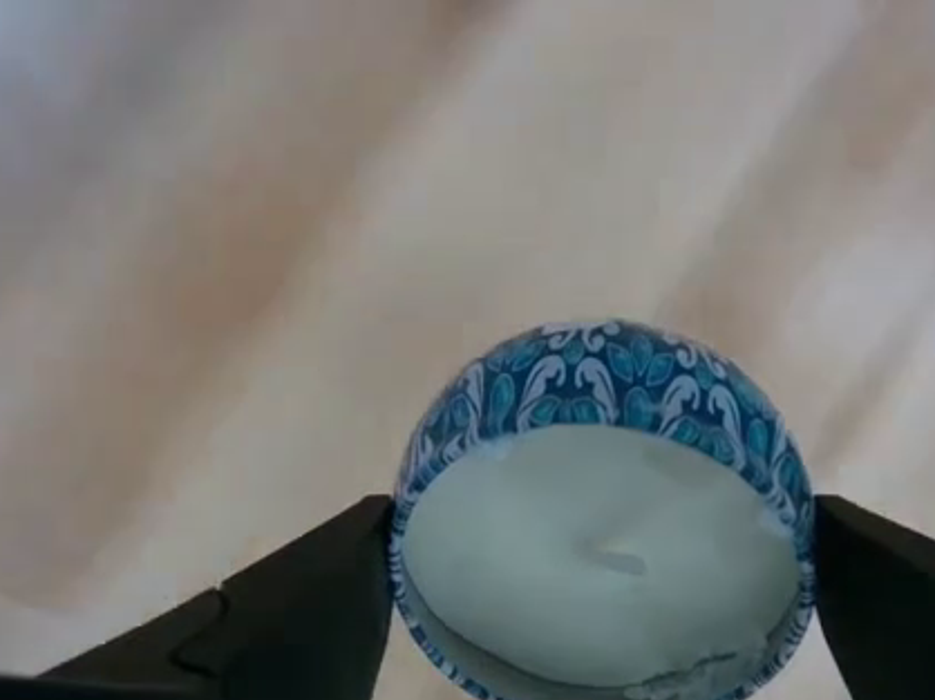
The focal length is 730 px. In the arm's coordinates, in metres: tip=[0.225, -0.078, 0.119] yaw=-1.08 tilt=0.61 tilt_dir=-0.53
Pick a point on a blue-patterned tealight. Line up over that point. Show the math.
Blue-patterned tealight: pixel (602, 526)
Going straight down, the gripper lands at: (607, 540)
Error right in the picture ≈ -0.008 m
Error up in the picture ≈ 0.004 m
Picture right, in the arm's axes = (cos(yaw), sin(yaw)) = (cos(-1.08), sin(-1.08)) = (0.471, -0.882)
Picture up, in the arm's axes = (-sin(yaw), cos(yaw)) = (0.882, 0.471)
Move = error right * picture right + error up * picture up = -0.008 * (0.471, -0.882) + 0.004 * (0.882, 0.471) = (0.000, 0.009) m
Goal = tip + move = (0.225, -0.078) + (0.000, 0.009) = (0.225, -0.069) m
Length of the move = sqrt(0.000^2 + 0.009^2) = 0.009 m
Lined up already (within 0.02 m)? 0.009 < 0.02, so yes
